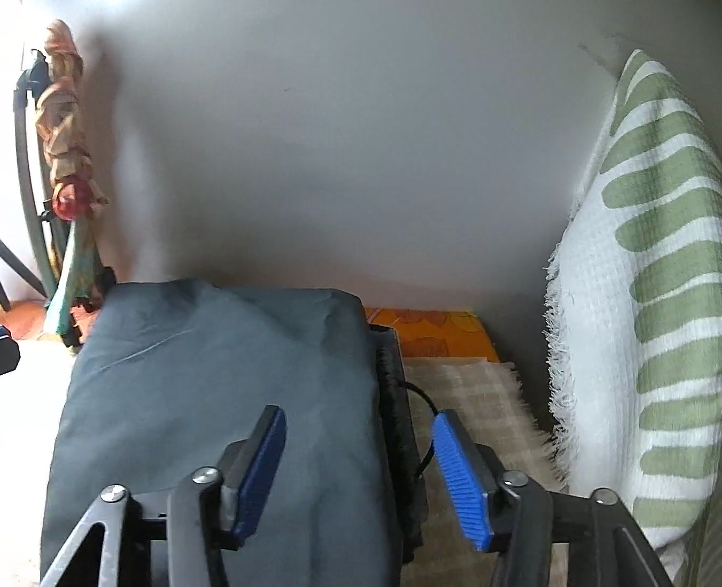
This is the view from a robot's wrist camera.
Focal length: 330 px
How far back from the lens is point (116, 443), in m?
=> About 0.140 meters.
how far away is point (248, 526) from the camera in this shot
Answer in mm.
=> About 60 millimeters.
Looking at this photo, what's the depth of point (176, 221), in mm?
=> About 300 millimeters.
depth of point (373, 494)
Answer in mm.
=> About 139 millimeters.
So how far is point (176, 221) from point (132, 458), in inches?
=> About 9.6 inches.
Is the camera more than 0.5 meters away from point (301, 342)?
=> No.
